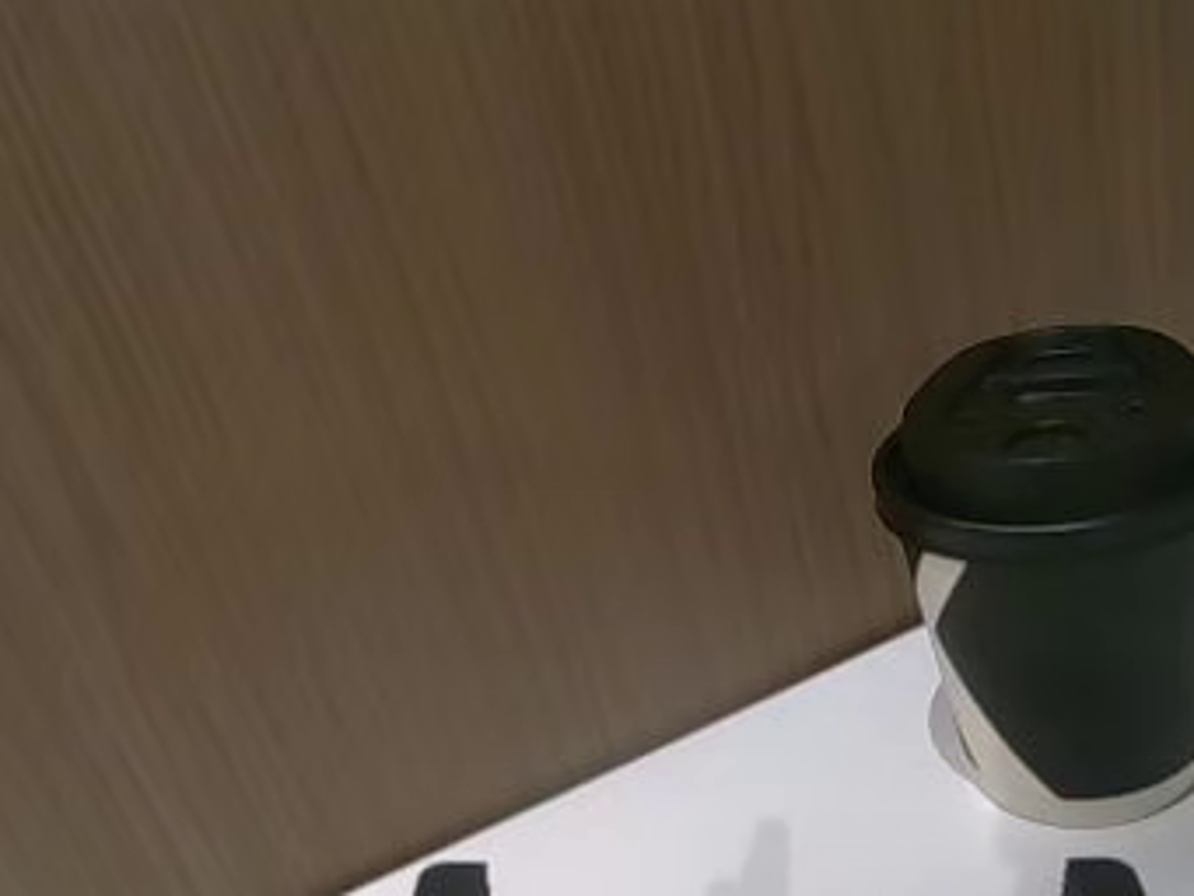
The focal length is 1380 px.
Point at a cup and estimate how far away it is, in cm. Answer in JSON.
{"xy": [1066, 467], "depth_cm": 29.5}
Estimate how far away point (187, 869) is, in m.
0.38
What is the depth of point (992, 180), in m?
0.41
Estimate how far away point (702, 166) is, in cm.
36.7
